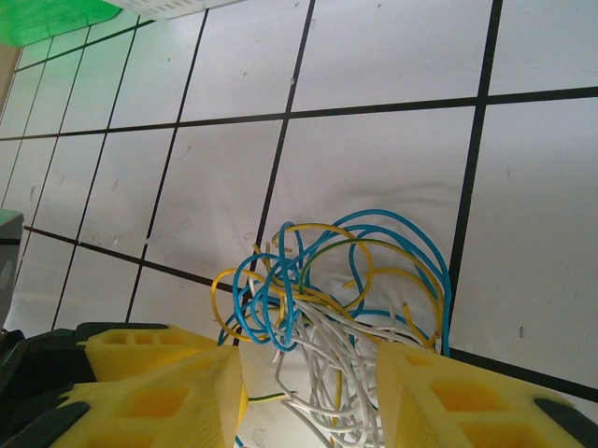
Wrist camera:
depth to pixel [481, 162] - 0.143 meters
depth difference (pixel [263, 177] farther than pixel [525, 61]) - 0.065 meters
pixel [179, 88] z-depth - 0.271 meters
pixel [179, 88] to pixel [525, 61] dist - 0.221 meters
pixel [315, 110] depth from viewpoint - 0.195 meters
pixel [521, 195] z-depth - 0.133 meters
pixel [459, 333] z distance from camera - 0.135 meters
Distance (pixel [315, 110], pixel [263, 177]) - 0.046 meters
